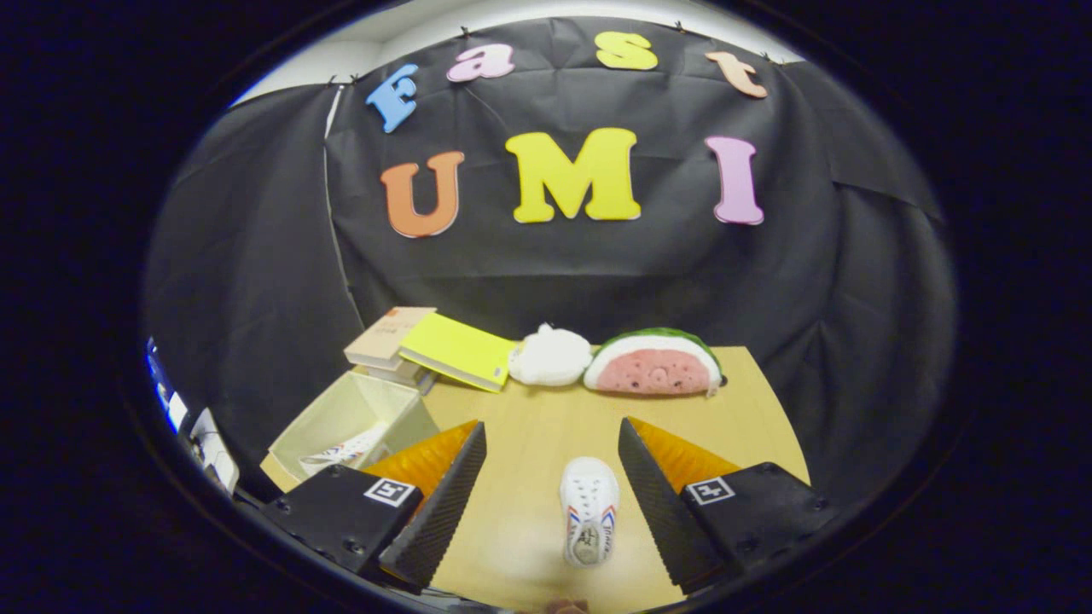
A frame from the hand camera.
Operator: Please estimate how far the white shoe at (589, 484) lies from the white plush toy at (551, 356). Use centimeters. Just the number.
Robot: 31.6
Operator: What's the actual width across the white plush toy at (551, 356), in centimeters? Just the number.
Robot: 15.3
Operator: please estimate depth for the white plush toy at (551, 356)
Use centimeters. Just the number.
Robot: 56.7
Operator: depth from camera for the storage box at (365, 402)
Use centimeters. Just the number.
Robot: 43.7
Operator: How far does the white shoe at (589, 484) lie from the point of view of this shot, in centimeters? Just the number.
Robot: 30.3
